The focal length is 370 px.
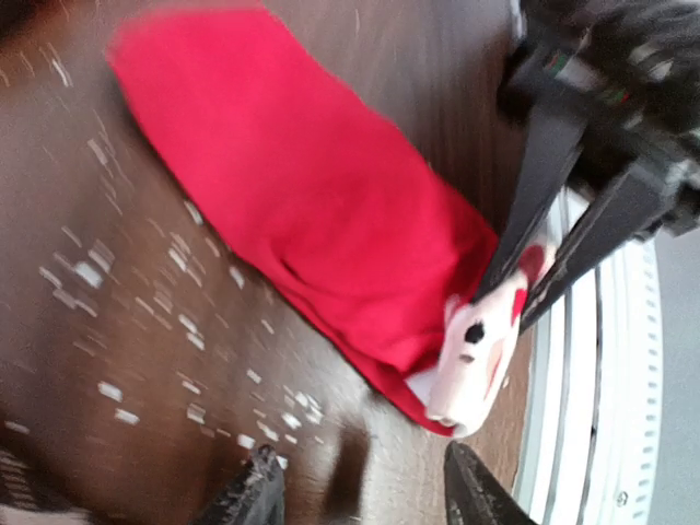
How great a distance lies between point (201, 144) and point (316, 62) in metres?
0.069

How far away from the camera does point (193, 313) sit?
0.116 m

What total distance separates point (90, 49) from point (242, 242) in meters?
0.135

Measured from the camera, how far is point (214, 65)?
127mm

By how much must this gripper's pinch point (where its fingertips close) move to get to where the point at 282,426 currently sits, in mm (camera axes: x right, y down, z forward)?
(-27, 0, 22)

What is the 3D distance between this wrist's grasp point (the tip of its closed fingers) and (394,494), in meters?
0.043

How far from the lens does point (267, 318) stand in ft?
0.407

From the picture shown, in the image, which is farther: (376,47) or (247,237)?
(376,47)

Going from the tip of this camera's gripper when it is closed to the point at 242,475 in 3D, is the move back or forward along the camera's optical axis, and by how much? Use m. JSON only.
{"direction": "back", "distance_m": 0.019}

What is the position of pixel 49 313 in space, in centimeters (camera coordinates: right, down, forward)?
(-10.9, 1.4, 9.7)

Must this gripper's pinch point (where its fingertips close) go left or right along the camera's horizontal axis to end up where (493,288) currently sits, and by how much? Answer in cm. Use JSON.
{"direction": "right", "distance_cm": 4.6}

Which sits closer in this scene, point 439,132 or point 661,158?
point 661,158

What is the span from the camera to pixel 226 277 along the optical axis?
0.123m

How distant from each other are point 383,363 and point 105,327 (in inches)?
3.89

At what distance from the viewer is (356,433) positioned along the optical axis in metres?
0.123

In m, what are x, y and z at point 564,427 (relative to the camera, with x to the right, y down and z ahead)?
(0.103, 0.077, 0.154)

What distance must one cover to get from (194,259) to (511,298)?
4.36 inches

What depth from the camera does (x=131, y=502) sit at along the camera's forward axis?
3.57 inches

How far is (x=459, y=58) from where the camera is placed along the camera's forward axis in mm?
203

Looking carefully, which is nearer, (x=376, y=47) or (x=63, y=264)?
(x=63, y=264)

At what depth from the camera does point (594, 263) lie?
0.349 ft

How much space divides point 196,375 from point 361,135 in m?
0.111

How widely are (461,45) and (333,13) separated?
0.291 feet

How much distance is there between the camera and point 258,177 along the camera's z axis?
0.130 m

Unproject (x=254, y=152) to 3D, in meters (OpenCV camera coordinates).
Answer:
(-0.040, -0.045, 0.130)
